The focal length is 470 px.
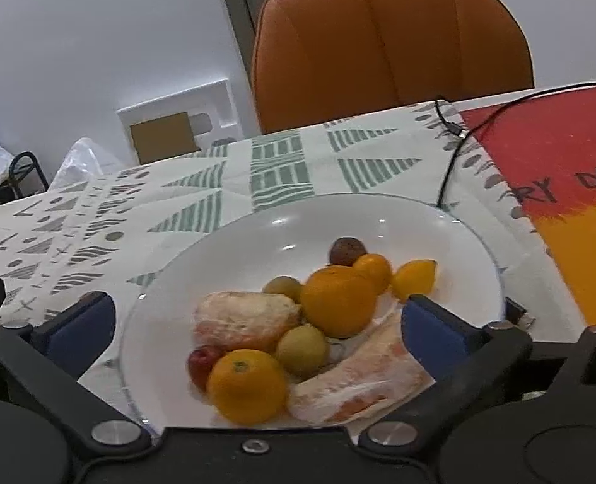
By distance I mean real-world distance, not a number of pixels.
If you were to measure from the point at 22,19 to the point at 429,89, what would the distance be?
1.604m

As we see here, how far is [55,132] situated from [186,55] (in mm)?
663

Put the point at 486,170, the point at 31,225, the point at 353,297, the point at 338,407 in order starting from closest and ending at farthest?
the point at 338,407, the point at 353,297, the point at 486,170, the point at 31,225

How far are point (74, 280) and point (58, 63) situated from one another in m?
1.601

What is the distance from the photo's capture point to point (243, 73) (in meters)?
1.637

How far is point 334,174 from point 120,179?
0.279m

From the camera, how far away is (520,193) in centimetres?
34.2

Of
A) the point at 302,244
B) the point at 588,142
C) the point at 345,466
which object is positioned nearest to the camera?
the point at 345,466

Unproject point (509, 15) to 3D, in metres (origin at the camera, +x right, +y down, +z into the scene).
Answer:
(0.361, -0.361, 0.659)

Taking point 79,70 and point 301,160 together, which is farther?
point 79,70

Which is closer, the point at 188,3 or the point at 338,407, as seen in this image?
the point at 338,407

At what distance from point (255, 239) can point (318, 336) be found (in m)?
0.102

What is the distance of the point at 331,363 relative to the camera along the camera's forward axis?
0.242m

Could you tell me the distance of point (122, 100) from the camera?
5.508 feet

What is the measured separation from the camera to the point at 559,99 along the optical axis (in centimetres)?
46.1

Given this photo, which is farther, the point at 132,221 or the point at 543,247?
the point at 132,221

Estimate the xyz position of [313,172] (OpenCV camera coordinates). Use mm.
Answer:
(15, -63, 432)

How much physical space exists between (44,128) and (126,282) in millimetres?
1727

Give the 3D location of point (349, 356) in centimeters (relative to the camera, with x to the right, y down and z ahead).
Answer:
(2.7, 6.0, 24.3)

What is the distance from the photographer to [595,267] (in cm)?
25.7

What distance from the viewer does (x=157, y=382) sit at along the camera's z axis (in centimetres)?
22.8

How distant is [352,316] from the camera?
9.56 inches

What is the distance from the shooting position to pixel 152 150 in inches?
68.02
